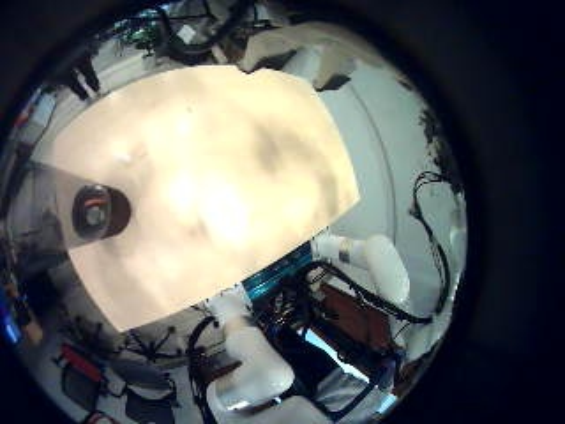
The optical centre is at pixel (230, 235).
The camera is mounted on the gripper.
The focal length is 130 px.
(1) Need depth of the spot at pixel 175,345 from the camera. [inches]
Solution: 44.3 in
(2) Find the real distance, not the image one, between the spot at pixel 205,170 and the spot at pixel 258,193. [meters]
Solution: 0.155 m
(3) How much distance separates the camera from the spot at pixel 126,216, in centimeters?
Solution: 25.3 cm
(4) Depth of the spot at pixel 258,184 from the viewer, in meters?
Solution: 0.352 m
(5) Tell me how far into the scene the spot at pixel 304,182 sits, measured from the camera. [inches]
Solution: 15.6 in
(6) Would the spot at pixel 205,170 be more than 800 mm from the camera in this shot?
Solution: no
